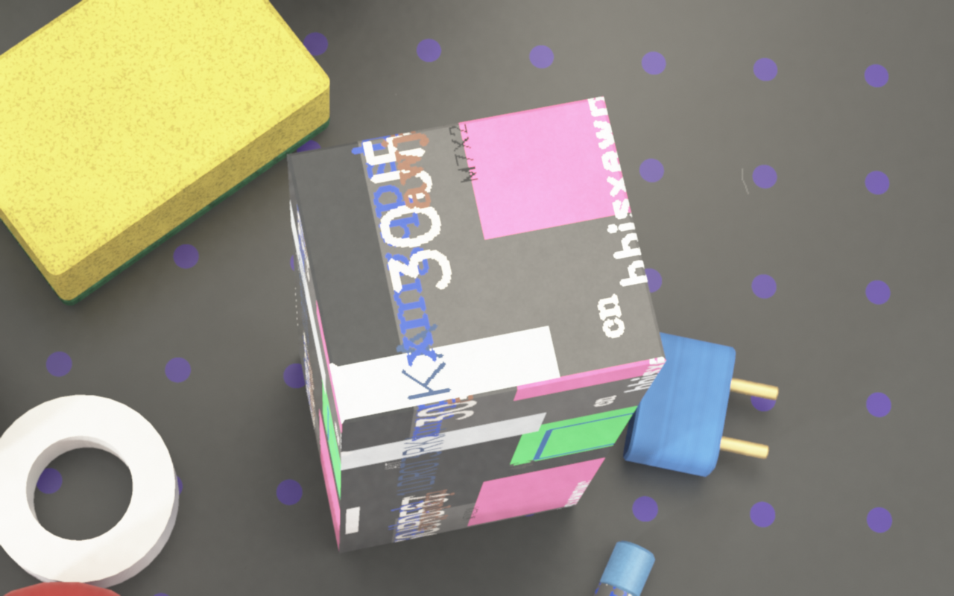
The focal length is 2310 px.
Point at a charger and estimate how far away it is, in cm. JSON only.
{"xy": [690, 409], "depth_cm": 70.6}
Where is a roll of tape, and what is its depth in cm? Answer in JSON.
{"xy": [63, 435], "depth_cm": 69.6}
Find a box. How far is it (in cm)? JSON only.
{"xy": [468, 319], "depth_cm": 52.2}
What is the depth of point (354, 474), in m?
0.58
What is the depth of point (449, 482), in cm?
62.4
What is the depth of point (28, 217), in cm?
69.0
